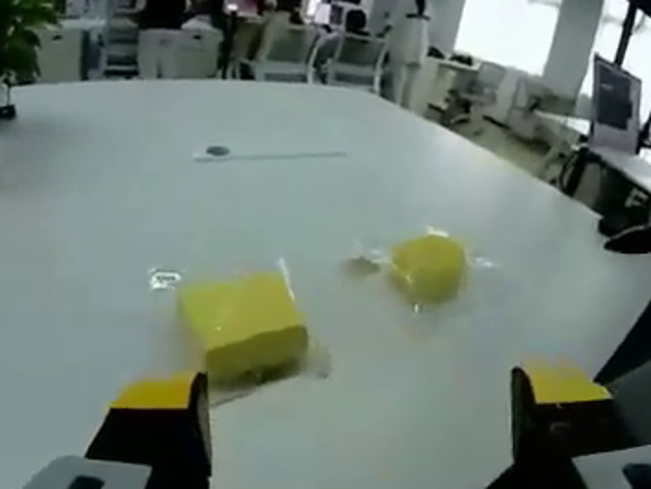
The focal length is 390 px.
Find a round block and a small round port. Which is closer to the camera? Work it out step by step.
Round block: pixel (431, 265), depth ~ 39.0 cm
Small round port: pixel (216, 151), depth ~ 62.3 cm
Comparison: 39.0 < 62.3
Closer: round block
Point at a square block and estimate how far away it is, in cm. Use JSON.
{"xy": [239, 322], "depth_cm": 26.0}
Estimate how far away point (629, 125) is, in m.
0.954
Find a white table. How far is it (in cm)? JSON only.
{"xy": [41, 249], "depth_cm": 30.6}
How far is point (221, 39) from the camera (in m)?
3.194
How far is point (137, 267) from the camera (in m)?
0.335
